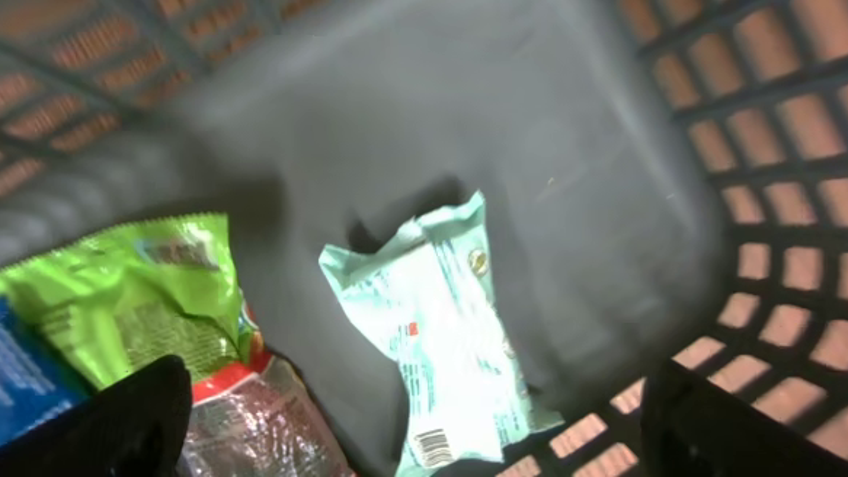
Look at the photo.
If you reflected this image in a mirror held along its side edge, would the reflection show the green packet at (133, 303) to the left or right of the teal packet at (437, 338)?
[A] left
[B] right
Answer: B
Which side of the teal packet at (437, 338) is the green packet at (133, 303) not on, left or right?
[A] right
[B] left
Answer: A
Before grasping, the arm should get the basket at (582, 115) into the image centre. Should the camera yaw left or right?
[A] left
[B] right
Answer: B
